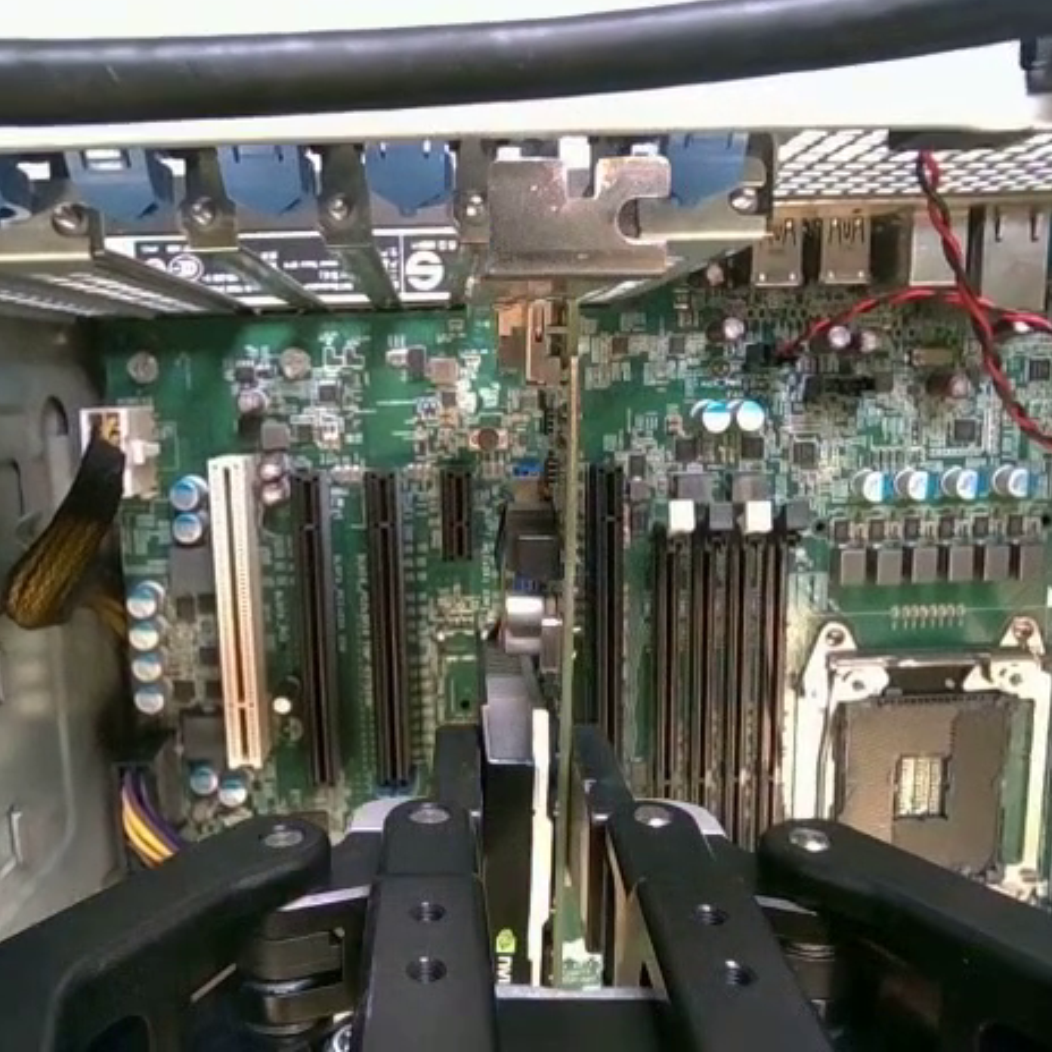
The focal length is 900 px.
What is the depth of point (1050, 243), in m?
0.235
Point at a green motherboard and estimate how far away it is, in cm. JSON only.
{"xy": [771, 486], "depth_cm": 25.1}
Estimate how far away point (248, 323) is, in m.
0.243
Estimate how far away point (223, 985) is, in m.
0.096
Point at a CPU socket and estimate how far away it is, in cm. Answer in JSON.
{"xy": [919, 767], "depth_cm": 26.2}
